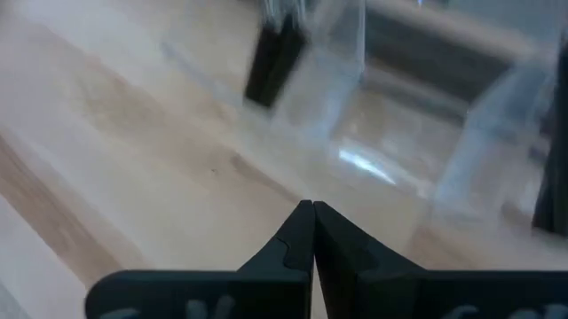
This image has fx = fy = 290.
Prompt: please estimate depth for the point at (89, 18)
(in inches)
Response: 9 inches or so.

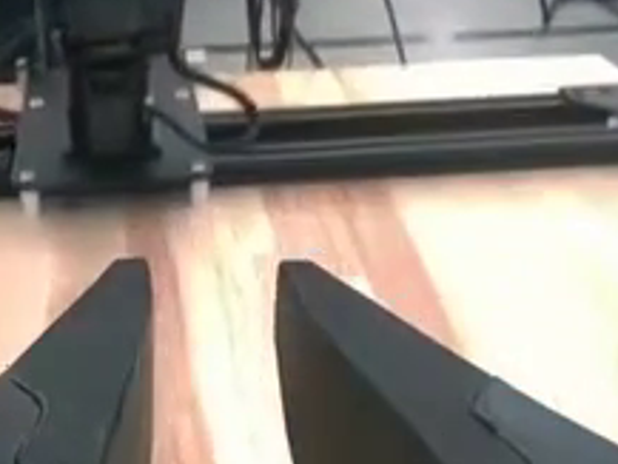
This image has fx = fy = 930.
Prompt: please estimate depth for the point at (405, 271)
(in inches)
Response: 21 inches or so.

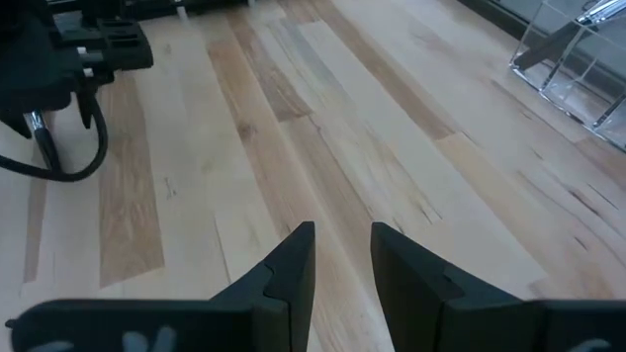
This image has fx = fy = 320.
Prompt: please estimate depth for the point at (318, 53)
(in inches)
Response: 16 inches or so.

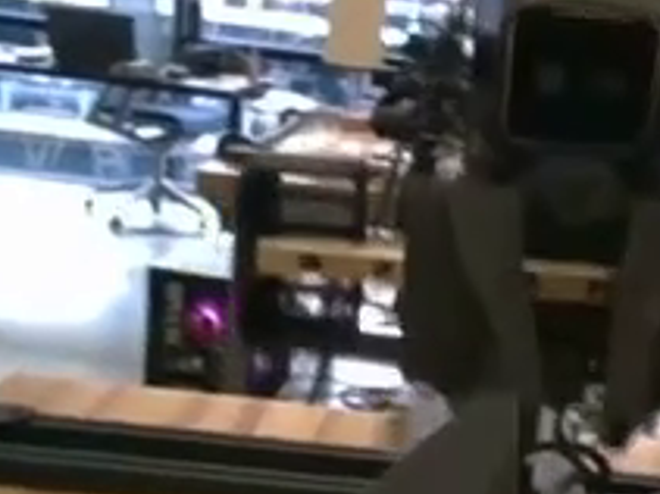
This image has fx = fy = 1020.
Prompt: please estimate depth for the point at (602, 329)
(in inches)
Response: 10 inches or so.

